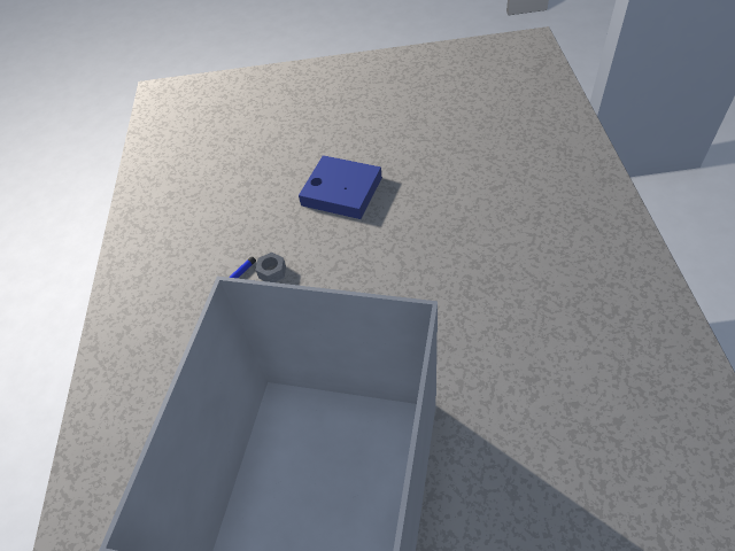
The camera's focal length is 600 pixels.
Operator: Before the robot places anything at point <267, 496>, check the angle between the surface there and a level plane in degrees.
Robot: 0
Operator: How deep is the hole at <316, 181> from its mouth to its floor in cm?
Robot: 1.2
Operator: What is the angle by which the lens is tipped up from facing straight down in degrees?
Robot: 37
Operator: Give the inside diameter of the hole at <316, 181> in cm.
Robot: 1.9
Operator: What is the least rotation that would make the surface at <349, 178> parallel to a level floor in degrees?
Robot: 0
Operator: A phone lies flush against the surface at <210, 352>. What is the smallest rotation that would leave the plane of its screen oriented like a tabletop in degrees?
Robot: 90
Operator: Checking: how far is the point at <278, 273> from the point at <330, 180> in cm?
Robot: 19.0
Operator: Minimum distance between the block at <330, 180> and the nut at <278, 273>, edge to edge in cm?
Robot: 11.5
